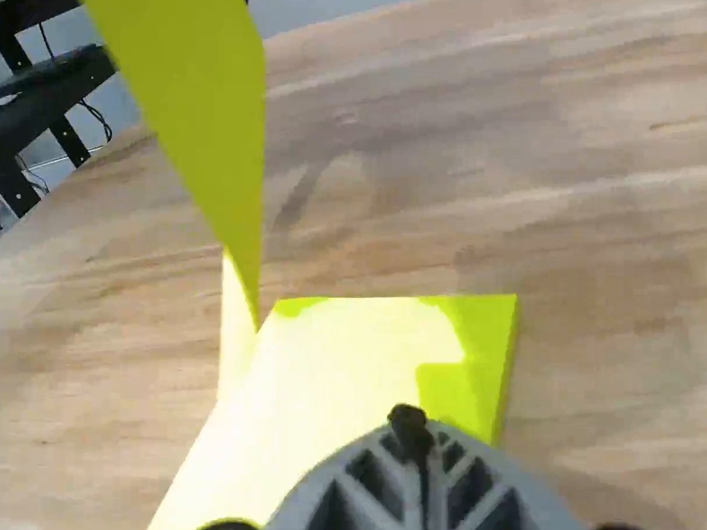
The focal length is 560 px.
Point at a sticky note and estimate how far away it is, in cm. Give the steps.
Position in the image: (332, 365)
Edges: (196, 439), (515, 325)
Span in the image = √((515 - 196)² + (439 - 325)²) = 339 px
Physical span ≈ 8.7 cm
Depth = focal length · physical span / span in the image = 560 · 8.7 / 339 = 14.4 cm
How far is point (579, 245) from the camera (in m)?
0.17
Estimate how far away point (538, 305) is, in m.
0.15
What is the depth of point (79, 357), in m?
0.19
